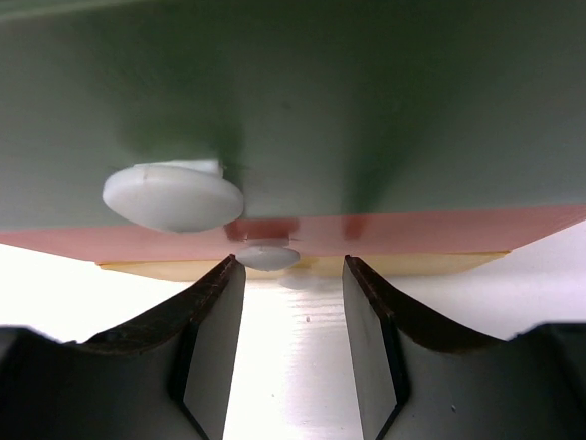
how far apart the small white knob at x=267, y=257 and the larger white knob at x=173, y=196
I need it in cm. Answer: Estimated: 7.3 cm.
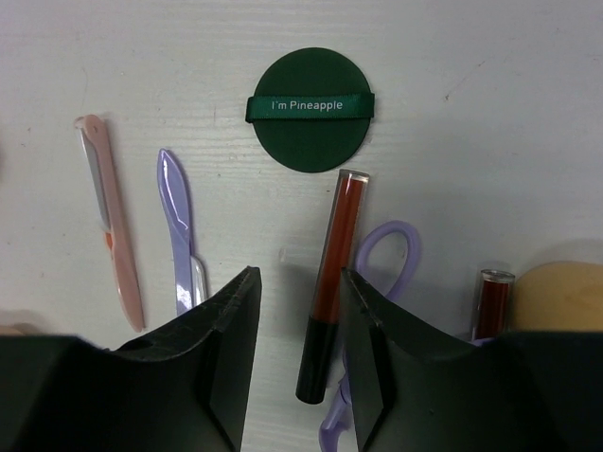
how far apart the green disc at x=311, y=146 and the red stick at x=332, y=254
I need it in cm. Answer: Estimated: 4.8 cm.
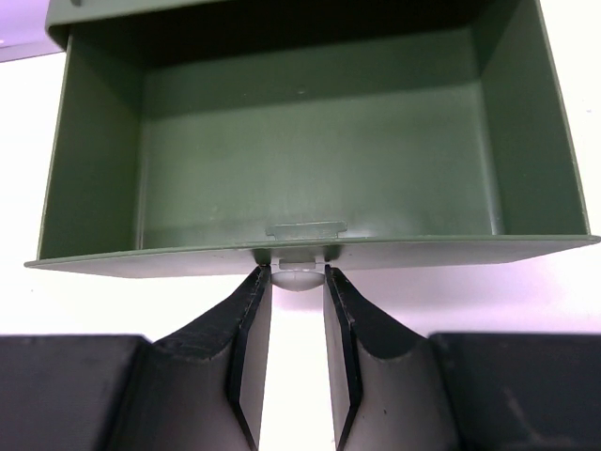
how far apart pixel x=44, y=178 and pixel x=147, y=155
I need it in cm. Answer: Estimated: 27.1 cm.
